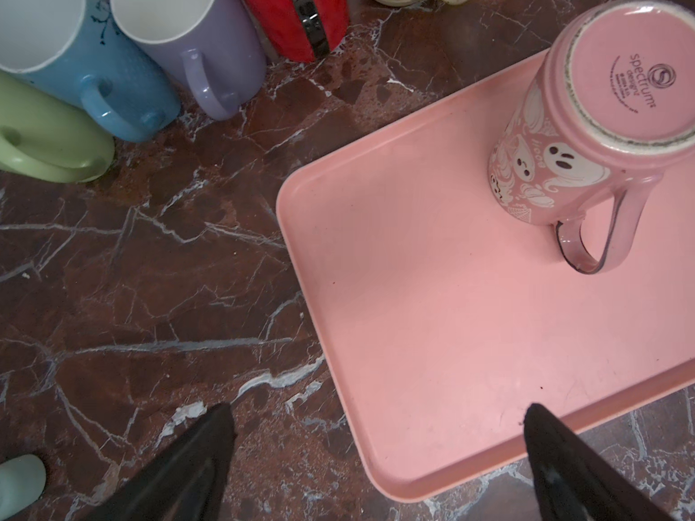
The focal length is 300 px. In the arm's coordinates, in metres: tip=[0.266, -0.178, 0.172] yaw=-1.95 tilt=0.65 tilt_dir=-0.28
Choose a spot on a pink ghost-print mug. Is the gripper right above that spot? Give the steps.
Pink ghost-print mug: at (624, 103)
Spot straight below the gripper: (396, 351)
Error right in the picture: about 0.115 m
Error up in the picture: about 0.124 m
Picture right, in the arm's axes = (cos(yaw), sin(yaw)) = (cos(-1.95), sin(-1.95)) = (-0.370, -0.929)
Picture up, in the arm's axes = (-sin(yaw), cos(yaw)) = (0.929, -0.370)
Move = error right * picture right + error up * picture up = 0.115 * (-0.370, -0.929) + 0.124 * (0.929, -0.370) = (0.073, -0.153) m
Goal = tip + move = (0.266, -0.178) + (0.073, -0.153) = (0.339, -0.331) m
Distance to move = sqrt(0.073^2 + (-0.153)^2) = 0.170 m
Lined up (within 0.02 m)? 0.170 >= 0.02, so no
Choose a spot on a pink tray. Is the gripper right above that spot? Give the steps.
Pink tray: at (462, 327)
Spot straight below the gripper: (396, 351)
Error right in the picture: about 0.054 m
Error up in the picture: about 0.018 m
Picture right, in the arm's axes = (cos(yaw), sin(yaw)) = (cos(-1.95), sin(-1.95)) = (-0.370, -0.929)
Picture up, in the arm's axes = (-sin(yaw), cos(yaw)) = (0.929, -0.370)
Move = error right * picture right + error up * picture up = 0.054 * (-0.370, -0.929) + 0.018 * (0.929, -0.370) = (-0.003, -0.057) m
Goal = tip + move = (0.266, -0.178) + (-0.003, -0.057) = (0.263, -0.235) m
Distance to move = sqrt((-0.003)^2 + (-0.057)^2) = 0.057 m
Lined up (within 0.02 m)? 0.057 >= 0.02, so no
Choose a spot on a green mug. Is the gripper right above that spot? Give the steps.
Green mug: at (38, 130)
Spot straight below the gripper: (396, 351)
Error right in the picture: about -0.271 m
Error up in the picture: about 0.160 m
Picture right, in the arm's axes = (cos(yaw), sin(yaw)) = (cos(-1.95), sin(-1.95)) = (-0.370, -0.929)
Picture up, in the arm's axes = (-sin(yaw), cos(yaw)) = (0.929, -0.370)
Move = error right * picture right + error up * picture up = -0.271 * (-0.370, -0.929) + 0.160 * (0.929, -0.370) = (0.249, 0.193) m
Goal = tip + move = (0.266, -0.178) + (0.249, 0.193) = (0.515, 0.015) m
Distance to move = sqrt(0.249^2 + 0.193^2) = 0.315 m
Lined up (within 0.02 m)? 0.315 >= 0.02, so no
